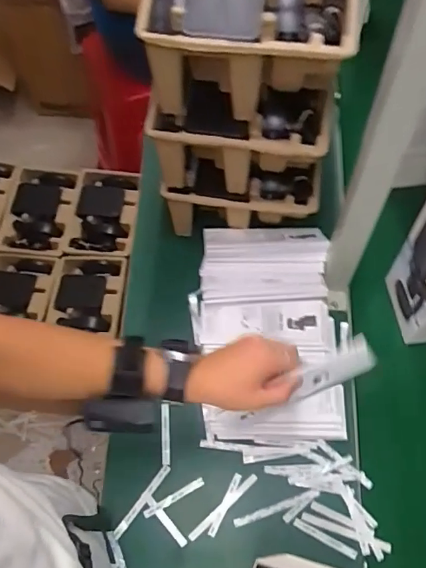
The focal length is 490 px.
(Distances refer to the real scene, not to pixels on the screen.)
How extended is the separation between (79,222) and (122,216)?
9.5cm

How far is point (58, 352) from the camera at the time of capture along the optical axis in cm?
46.2

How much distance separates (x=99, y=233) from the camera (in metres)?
1.10

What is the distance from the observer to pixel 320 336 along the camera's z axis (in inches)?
27.51

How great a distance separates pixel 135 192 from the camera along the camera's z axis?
116.1cm

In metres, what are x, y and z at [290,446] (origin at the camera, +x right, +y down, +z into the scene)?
(0.108, 0.225, 0.638)

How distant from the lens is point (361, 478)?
2.000 feet

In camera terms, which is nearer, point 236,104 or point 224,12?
point 224,12

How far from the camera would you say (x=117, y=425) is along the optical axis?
17.96 inches

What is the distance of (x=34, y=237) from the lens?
1.12 m

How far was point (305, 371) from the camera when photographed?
1.678 ft

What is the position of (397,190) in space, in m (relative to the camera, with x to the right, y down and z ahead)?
(0.325, -0.154, 0.896)

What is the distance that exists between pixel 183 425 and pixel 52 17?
1.53m

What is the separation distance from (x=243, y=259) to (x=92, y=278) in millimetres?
425

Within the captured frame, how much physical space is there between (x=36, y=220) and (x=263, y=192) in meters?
0.59

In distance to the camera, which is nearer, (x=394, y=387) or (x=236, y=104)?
(x=236, y=104)

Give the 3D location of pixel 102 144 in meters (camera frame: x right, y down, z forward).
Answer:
(-0.412, -0.496, 1.999)

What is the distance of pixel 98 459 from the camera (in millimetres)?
1350

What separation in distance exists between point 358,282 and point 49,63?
4.675ft

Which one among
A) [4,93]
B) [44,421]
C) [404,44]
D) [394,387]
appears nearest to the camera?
[404,44]

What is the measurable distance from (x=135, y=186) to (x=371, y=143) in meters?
0.72

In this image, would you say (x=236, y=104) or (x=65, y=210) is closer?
(x=236, y=104)

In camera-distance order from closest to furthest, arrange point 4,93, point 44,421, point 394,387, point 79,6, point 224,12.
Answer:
point 224,12 → point 394,387 → point 44,421 → point 79,6 → point 4,93
